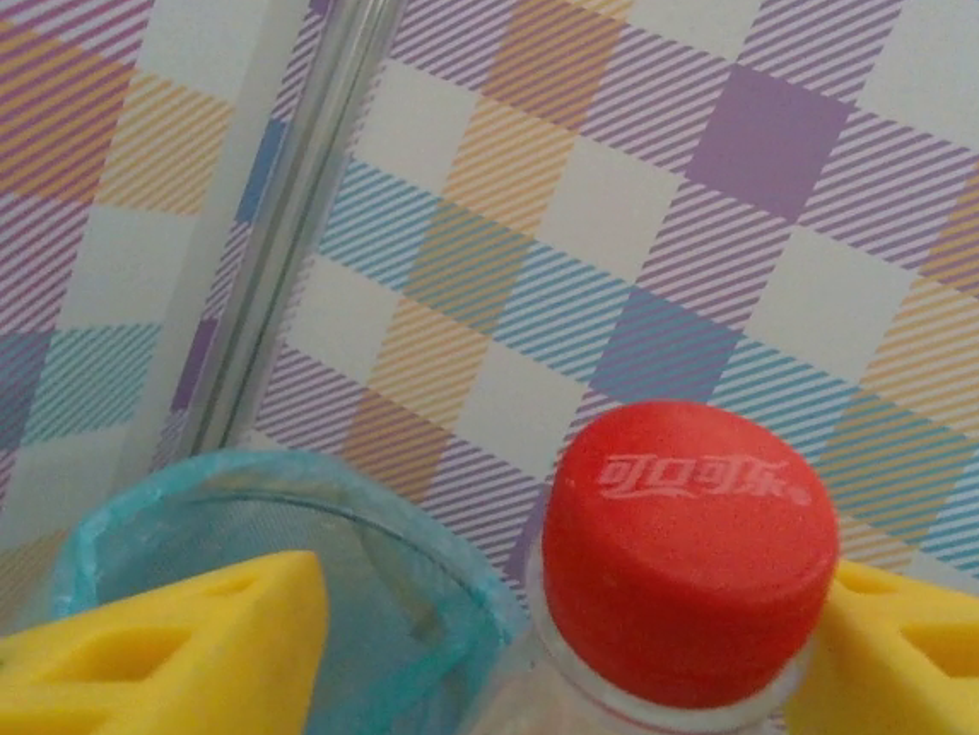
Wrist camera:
The end effector points straight at the bottle at [680, 568] after shifting 1.3 cm right and 2.5 cm up.
